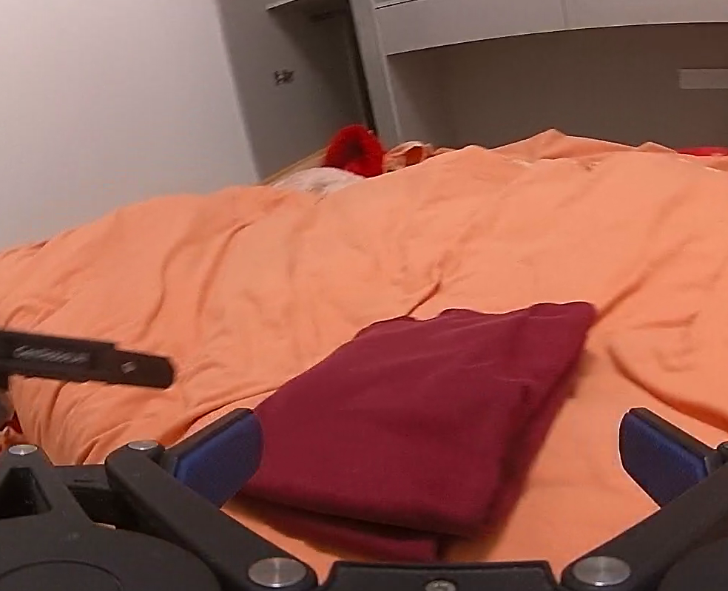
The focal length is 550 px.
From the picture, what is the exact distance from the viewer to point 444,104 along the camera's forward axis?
2344mm

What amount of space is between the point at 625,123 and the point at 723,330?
206.0 cm

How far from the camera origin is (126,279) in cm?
72.0

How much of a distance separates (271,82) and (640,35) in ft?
5.066

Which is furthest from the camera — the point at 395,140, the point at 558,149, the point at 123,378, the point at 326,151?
the point at 395,140

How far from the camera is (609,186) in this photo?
2.240 ft

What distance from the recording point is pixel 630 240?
21.76 inches

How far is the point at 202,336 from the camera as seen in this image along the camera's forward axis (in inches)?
24.65

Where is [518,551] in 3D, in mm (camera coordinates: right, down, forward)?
(76, 134, 257)

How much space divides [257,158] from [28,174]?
38.33 inches

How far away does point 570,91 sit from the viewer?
2145 mm

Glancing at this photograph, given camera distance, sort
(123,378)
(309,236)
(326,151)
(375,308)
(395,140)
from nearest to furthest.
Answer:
1. (123,378)
2. (375,308)
3. (309,236)
4. (326,151)
5. (395,140)

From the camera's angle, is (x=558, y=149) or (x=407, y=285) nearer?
(x=407, y=285)

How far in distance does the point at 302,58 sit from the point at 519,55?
956mm

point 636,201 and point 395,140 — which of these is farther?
point 395,140

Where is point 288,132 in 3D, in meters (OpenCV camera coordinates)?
(-0.332, -0.690, 2.276)

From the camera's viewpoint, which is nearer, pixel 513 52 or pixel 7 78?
pixel 7 78

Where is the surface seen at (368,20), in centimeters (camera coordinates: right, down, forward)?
(-0.7, -98.3, 181.4)

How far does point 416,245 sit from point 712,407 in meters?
0.460

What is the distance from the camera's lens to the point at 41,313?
0.632 meters

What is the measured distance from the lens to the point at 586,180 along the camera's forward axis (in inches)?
28.46

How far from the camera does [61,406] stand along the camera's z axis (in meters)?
0.526

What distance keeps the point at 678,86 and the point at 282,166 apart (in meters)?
1.701
